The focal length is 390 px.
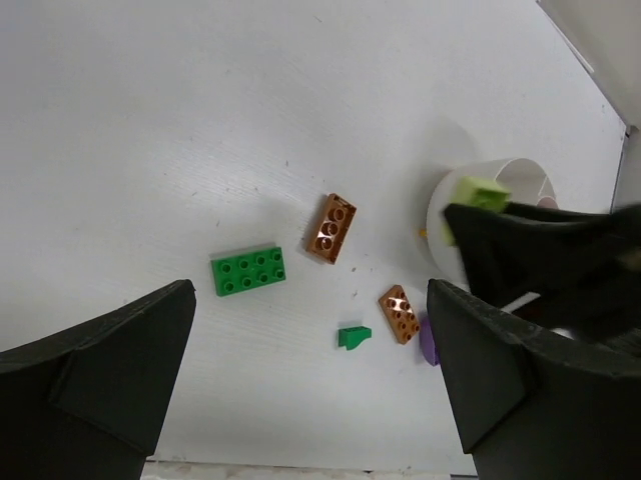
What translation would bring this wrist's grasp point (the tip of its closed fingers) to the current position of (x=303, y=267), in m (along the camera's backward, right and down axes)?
(-0.234, -0.013, 0.005)

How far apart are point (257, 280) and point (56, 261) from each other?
0.491ft

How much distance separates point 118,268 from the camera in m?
0.294

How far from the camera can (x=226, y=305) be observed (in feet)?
1.123

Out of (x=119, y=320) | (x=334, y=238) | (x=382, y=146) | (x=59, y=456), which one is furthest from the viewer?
(x=382, y=146)

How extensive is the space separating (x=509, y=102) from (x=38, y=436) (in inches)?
24.88

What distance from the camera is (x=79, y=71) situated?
275 millimetres

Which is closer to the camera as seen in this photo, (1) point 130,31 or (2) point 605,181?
(1) point 130,31

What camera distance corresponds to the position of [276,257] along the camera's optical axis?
35.7 cm

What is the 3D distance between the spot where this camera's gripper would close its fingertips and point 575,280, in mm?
133

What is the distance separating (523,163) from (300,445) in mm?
382

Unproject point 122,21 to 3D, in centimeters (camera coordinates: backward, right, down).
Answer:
(-28.8, -14.9, -16.7)

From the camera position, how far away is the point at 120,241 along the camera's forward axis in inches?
11.59

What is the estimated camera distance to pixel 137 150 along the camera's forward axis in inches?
11.72

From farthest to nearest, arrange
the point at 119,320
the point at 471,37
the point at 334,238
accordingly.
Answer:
the point at 471,37
the point at 334,238
the point at 119,320

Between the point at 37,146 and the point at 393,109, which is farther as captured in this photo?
the point at 393,109

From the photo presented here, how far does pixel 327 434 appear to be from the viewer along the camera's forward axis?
40.7cm

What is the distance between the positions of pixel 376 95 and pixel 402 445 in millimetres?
408

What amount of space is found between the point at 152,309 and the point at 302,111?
0.982 feet

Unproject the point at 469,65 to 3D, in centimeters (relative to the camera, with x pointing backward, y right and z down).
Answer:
(-50.8, 19.1, -23.6)

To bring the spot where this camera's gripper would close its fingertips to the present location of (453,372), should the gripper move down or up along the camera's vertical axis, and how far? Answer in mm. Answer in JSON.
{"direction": "down", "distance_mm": 24}

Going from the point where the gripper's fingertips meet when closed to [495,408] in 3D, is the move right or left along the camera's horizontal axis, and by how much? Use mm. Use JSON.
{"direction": "right", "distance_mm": 47}

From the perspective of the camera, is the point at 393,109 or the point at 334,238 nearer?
the point at 334,238

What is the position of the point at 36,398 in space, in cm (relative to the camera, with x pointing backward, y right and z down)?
(-7.0, -5.2, 2.8)

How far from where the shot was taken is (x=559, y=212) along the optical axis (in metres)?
0.248

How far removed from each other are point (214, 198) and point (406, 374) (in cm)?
30.4

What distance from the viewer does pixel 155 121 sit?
30.4cm
